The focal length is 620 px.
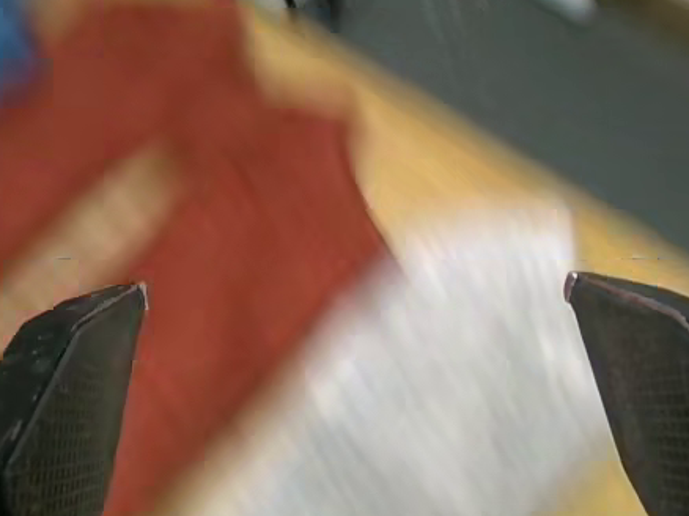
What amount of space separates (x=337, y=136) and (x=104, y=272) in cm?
10.3

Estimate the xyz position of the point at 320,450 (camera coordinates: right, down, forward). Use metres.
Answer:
(-0.008, 0.064, 0.206)

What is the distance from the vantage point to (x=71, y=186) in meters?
0.235

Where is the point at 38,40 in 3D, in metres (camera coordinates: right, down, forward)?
(-0.130, -0.092, 0.246)

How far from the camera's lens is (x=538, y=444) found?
20.3cm

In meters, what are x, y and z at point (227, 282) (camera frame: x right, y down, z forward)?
(-0.042, 0.009, 0.217)

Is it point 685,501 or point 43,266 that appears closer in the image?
point 685,501

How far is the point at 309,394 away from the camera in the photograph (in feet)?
0.697

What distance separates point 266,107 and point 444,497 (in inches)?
6.12

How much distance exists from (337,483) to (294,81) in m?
0.153

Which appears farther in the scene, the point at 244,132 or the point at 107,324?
the point at 244,132

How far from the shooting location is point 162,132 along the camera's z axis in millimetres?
238

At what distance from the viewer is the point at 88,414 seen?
7.7 cm

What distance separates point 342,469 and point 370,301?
57mm

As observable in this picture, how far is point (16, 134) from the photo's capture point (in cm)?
23.8

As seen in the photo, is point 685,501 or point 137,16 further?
point 137,16

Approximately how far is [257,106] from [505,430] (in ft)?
0.494

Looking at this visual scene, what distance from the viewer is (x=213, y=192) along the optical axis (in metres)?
0.230

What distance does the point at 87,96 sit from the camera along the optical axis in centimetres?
23.5

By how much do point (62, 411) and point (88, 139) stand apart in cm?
19.1

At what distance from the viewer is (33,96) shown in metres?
0.239
